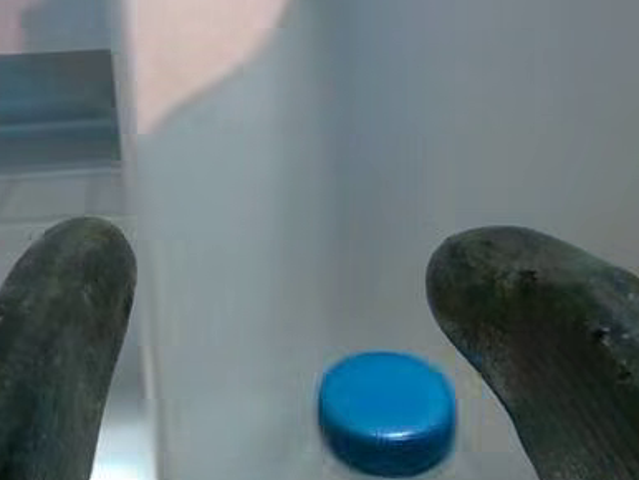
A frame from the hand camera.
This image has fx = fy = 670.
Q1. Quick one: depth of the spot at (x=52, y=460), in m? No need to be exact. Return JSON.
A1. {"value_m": 0.06}

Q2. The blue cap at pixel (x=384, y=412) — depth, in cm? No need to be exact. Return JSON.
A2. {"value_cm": 13}

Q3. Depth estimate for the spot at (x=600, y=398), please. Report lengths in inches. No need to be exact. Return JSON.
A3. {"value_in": 3}

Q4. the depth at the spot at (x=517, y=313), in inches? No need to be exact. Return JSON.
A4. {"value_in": 3}

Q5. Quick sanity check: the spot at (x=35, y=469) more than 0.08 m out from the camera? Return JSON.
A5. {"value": false}

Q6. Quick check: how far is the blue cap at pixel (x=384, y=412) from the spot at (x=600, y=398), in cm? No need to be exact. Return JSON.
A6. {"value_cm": 6}

